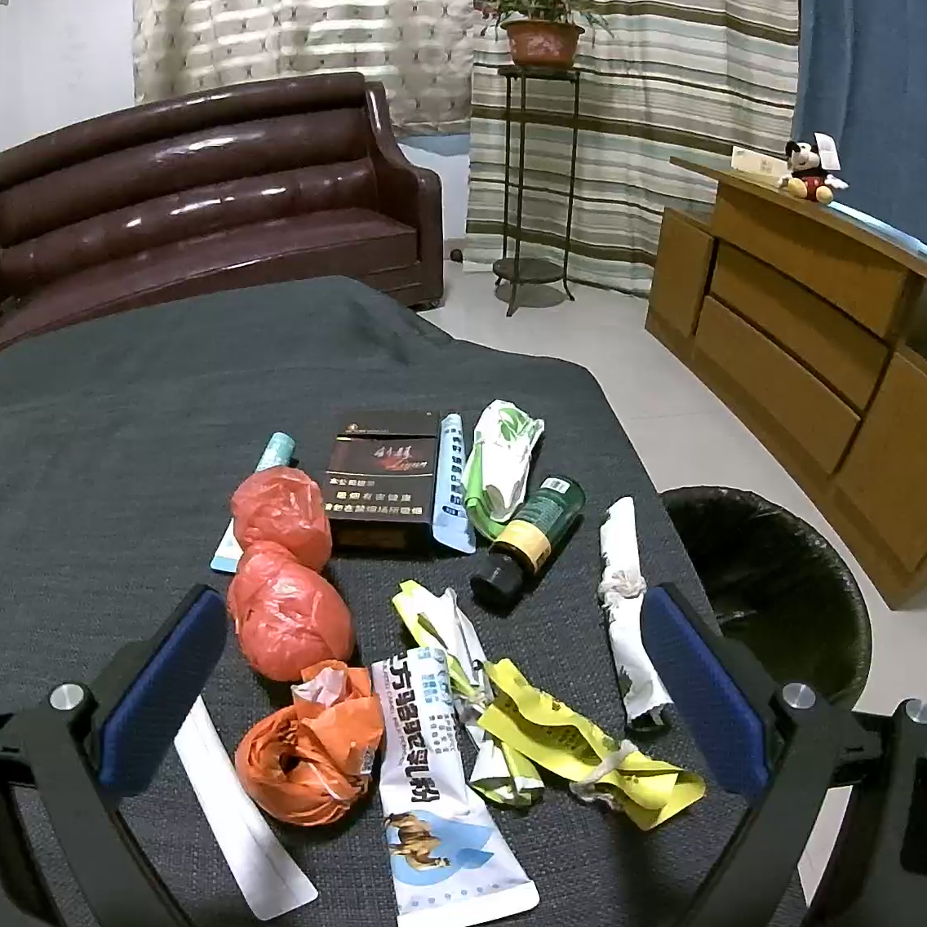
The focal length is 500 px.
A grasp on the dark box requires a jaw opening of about 2.0in.
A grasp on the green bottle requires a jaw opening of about 0.9in.
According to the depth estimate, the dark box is 8.7in from the camera.
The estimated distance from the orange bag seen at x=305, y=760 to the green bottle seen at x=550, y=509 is 5.5in.
